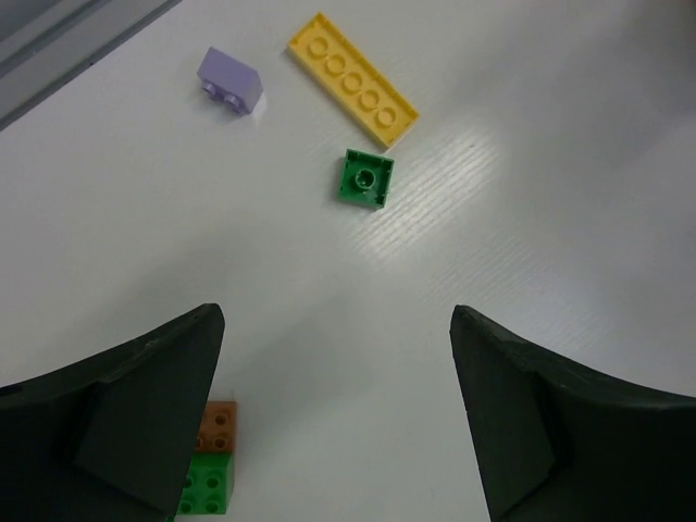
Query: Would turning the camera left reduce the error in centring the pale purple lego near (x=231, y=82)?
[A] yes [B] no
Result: [A]
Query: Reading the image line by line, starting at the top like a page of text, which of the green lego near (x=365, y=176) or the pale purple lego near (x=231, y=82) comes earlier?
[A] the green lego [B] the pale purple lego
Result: [B]
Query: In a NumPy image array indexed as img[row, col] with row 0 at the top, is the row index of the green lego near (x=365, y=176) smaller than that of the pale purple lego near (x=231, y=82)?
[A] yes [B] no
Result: [B]
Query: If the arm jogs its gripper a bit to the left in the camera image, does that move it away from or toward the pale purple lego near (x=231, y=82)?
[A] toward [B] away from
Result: [A]
